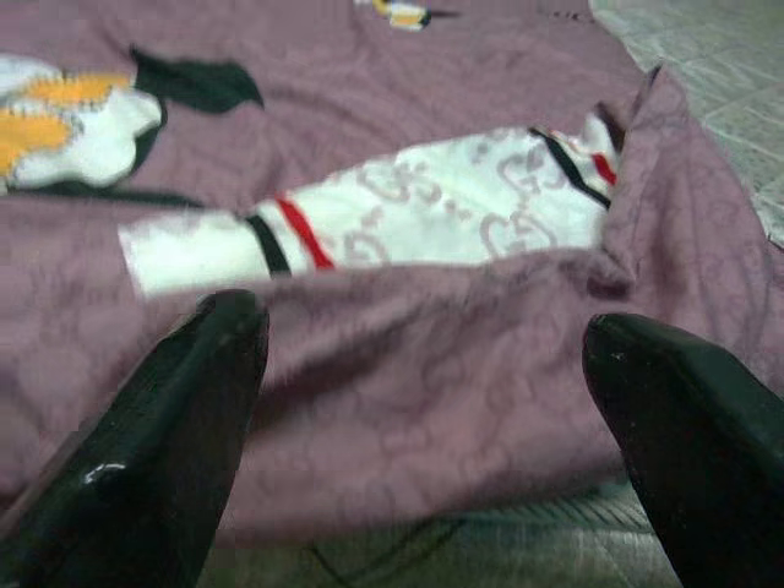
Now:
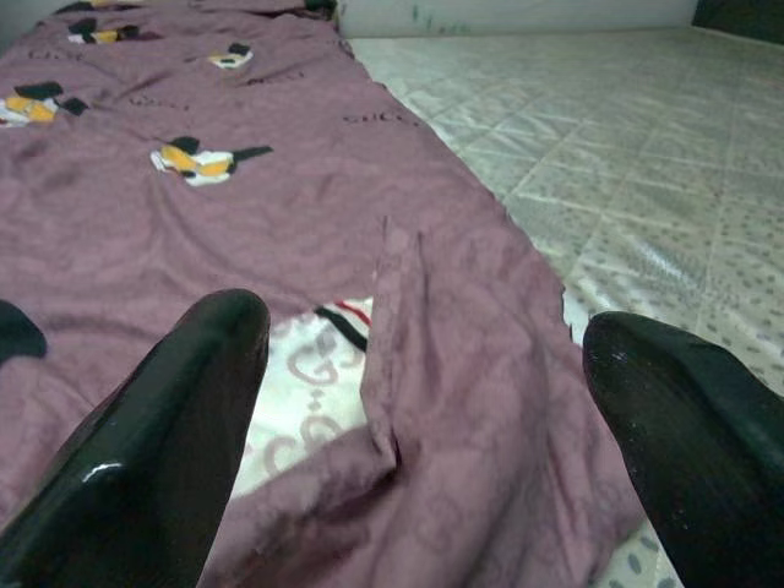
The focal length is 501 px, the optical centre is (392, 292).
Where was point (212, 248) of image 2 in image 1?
[410, 76]
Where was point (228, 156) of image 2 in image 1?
[420, 11]
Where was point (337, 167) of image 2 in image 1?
[528, 46]
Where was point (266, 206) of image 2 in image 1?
[459, 59]
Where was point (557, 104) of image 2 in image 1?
[759, 59]
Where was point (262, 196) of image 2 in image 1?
[455, 50]
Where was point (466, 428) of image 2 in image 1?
[687, 240]
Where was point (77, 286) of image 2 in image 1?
[292, 70]
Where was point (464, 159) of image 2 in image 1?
hidden
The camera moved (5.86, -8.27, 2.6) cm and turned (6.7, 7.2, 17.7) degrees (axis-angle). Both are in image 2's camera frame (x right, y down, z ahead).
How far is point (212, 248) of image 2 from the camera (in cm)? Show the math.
In image 1: (410, 76)
Lens distortion: small
Corrected for the turn = (410, 76) rotated by (-6.7, -7.2, -17.7) degrees = (293, 154)
Disparity in y = 154 − 248 = -94 px
Pixels from centre = 154 − 292 = -138 px
Depth = (focal length × move down − pixels from centre × move ahead) / disparity = (501 × (-8.27) − (-138) × 2.6) / (-94) = (-4143.27 − (-358.8)) / (-94) = -3784.47 / (-94) = 40.3 cm
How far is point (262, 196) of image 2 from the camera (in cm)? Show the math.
In image 1: (455, 50)
Lens distortion: small
Corrected for the turn = (455, 50) rotated by (-6.7, -7.2, -17.7) degrees = (327, 120)
Disparity in y = 120 − 196 = -76 px
Pixels from centre = 120 − 292 = -172 px
Depth = (focal length × move down − pixels from centre × move ahead) / disparity = (501 × (-8.27) − (-172) × 2.6) / (-76) = (-4143.27 − (-447.2)) / (-76) = -3696.07 / (-76) = 48.6 cm
